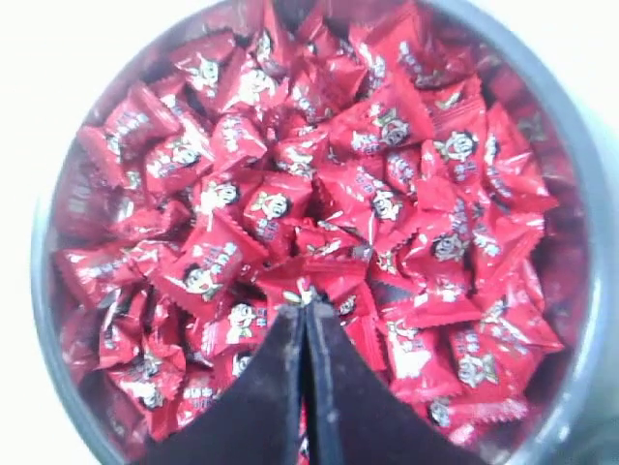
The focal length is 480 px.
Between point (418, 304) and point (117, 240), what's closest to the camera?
point (418, 304)
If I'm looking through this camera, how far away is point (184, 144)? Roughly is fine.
21 cm
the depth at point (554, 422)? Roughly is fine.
16 cm
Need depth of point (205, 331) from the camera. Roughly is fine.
21 cm
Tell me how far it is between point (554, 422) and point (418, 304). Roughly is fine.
6 cm
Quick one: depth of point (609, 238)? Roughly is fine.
16 cm
